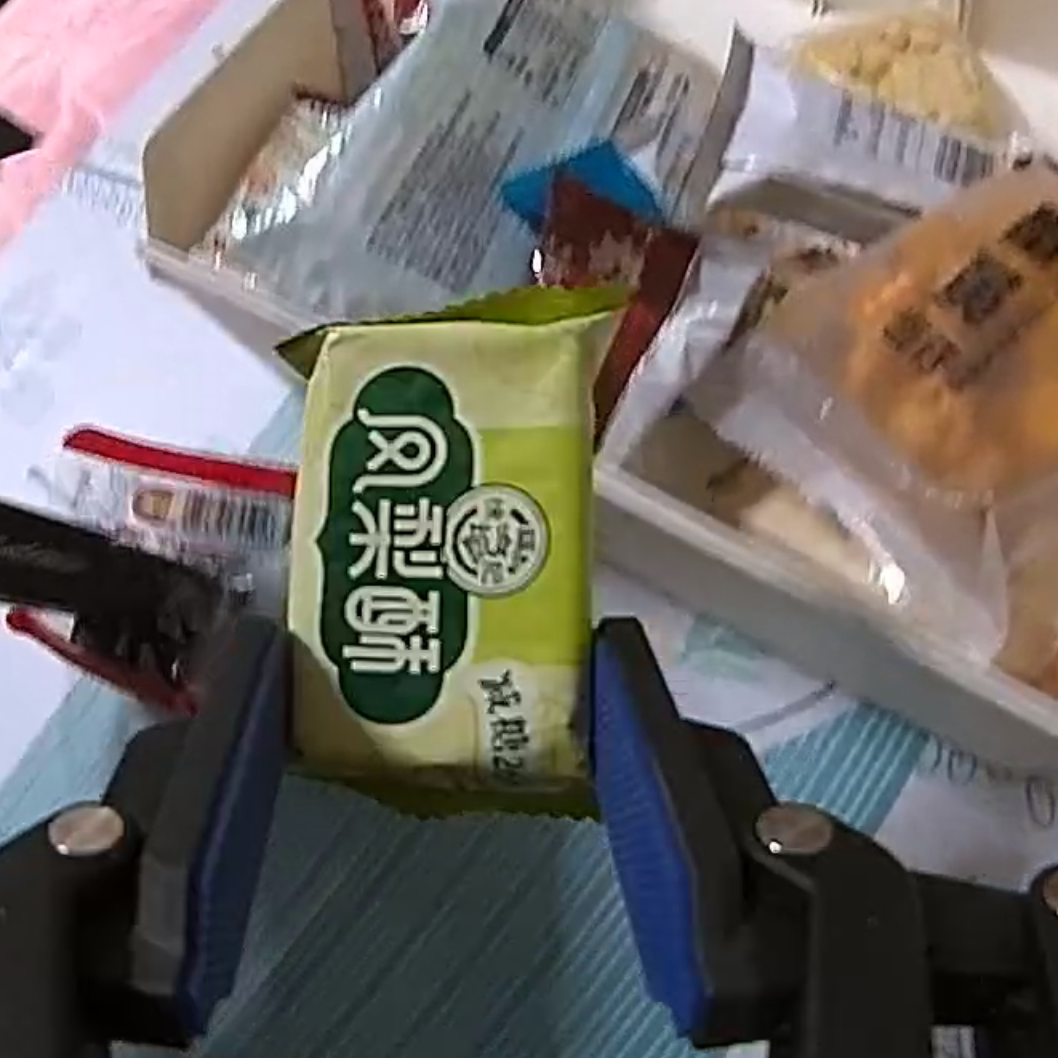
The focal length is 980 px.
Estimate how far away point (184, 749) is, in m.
0.09
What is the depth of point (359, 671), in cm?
11.6
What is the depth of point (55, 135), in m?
0.73
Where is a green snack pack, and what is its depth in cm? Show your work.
Pixel: (450, 537)
Opposite edges: (430, 788), (459, 309)
Size in the image = √((459 - 430)² + (788 - 309)²) = 480 px
True size ≈ 6.1 cm
Depth = focal length × true size / size in the image = 980 × 6.1 / 480 = 12.5 cm
